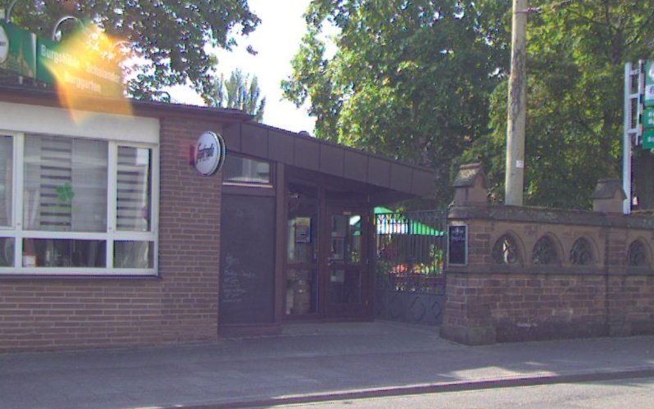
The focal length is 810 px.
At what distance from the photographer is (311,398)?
851 centimetres

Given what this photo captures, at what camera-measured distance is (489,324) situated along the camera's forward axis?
1378 cm

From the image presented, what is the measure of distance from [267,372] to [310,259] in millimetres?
5606

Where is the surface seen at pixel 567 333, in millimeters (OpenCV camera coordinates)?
(4284, 2229, 14797)

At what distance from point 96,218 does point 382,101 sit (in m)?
30.2

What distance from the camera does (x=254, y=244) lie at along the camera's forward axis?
42.9ft

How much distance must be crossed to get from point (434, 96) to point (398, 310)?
25.1 metres

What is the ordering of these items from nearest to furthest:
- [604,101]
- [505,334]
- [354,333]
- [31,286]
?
[31,286], [354,333], [505,334], [604,101]

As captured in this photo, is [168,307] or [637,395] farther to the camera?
[168,307]

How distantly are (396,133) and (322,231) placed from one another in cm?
2890

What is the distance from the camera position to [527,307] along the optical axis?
1441 cm

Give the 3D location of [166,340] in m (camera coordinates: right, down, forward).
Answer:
(-2.33, 1.90, 11.53)

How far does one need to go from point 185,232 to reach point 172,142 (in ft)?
4.28

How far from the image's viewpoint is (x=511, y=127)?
15381 mm

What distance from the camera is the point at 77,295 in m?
11.0

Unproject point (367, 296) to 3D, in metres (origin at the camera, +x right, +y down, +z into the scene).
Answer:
(0.76, 1.71, 15.70)

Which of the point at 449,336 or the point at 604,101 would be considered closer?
the point at 449,336

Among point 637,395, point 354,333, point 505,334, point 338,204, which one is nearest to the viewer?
point 637,395

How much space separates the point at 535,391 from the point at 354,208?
667 cm

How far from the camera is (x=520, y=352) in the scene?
12.3 m

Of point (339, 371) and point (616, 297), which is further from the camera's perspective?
point (616, 297)

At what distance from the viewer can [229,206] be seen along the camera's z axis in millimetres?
12809

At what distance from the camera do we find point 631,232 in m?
16.2
